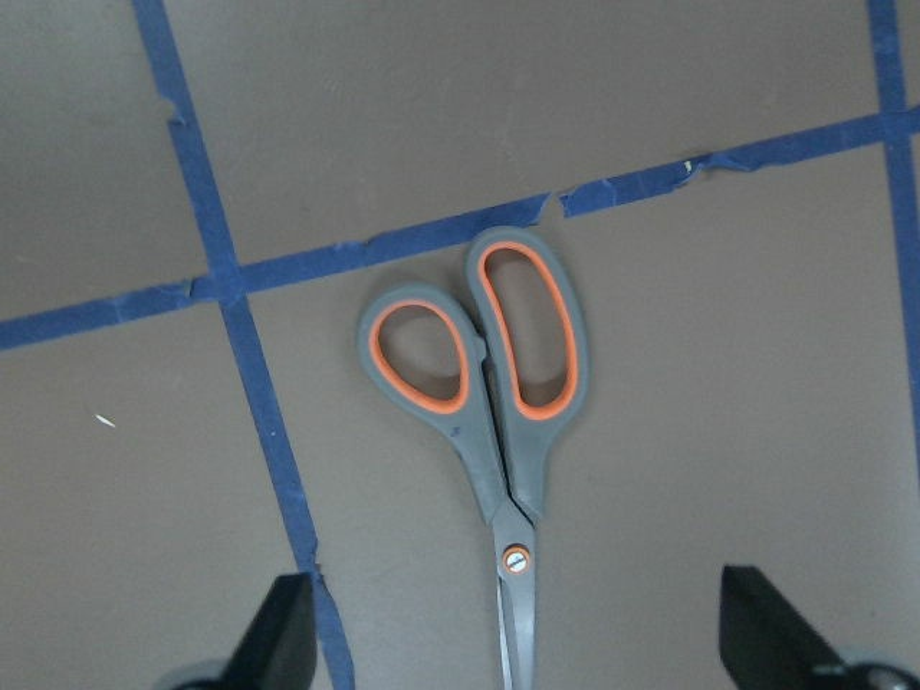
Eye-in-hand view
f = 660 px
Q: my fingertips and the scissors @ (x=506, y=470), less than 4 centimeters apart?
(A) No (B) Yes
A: (A)
